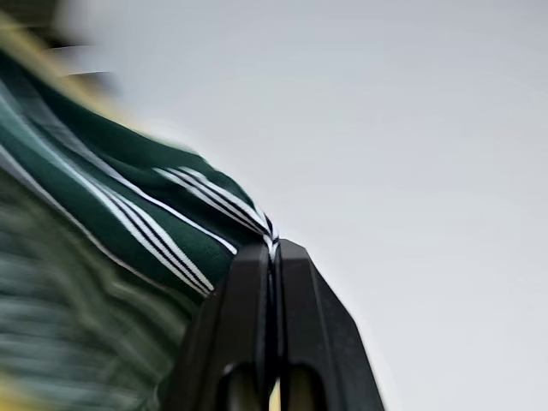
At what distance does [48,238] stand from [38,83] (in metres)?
0.096

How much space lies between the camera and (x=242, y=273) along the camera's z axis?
72mm

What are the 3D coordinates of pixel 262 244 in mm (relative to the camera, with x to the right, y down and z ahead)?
(-4, 8, 87)

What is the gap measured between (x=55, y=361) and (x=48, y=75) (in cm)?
18.6

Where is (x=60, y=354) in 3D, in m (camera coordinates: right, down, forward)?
(-0.152, 0.095, 0.184)

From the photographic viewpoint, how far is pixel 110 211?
0.106m

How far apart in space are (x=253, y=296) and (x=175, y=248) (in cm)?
4.8

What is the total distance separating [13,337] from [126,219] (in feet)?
0.546

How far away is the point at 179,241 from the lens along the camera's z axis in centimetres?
10.1

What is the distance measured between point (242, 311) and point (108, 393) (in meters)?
0.190

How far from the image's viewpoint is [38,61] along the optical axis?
0.416ft

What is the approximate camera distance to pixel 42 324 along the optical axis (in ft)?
0.600

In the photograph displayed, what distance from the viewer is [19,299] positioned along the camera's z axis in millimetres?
183

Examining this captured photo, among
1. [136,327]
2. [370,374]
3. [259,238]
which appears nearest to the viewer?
[370,374]

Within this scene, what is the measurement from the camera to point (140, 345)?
16.5 centimetres

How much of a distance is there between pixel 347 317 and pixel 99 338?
7.35 inches

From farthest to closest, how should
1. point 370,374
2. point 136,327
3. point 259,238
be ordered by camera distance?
point 136,327 > point 259,238 > point 370,374

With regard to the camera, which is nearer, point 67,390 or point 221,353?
point 221,353

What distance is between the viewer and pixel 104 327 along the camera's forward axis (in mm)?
173

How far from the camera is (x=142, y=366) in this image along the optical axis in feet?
0.561

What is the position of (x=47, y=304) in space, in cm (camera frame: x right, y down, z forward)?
(-16.0, 5.8, 18.3)

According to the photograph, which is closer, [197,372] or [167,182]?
[197,372]

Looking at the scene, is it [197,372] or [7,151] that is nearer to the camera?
[197,372]
